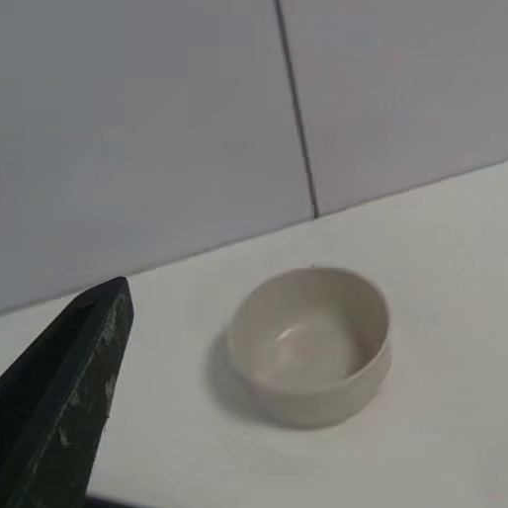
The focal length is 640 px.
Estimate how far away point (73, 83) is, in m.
0.45
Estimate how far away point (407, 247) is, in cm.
54.7
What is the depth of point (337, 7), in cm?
46.1
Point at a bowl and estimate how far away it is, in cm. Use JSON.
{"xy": [307, 333], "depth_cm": 49.2}
